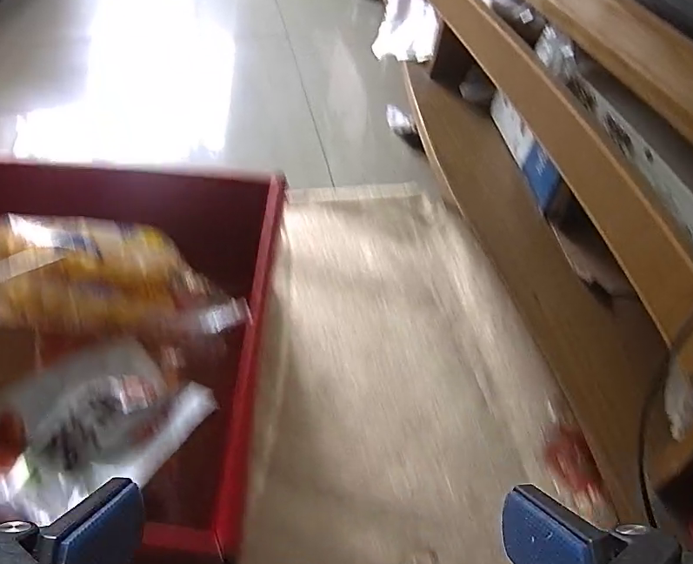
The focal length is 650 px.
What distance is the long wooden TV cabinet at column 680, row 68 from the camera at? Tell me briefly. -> It's roughly 0.449 meters from the lens.
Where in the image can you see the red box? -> column 243, row 365
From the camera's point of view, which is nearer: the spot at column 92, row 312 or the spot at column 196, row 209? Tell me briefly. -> Pretty sure it's the spot at column 92, row 312.
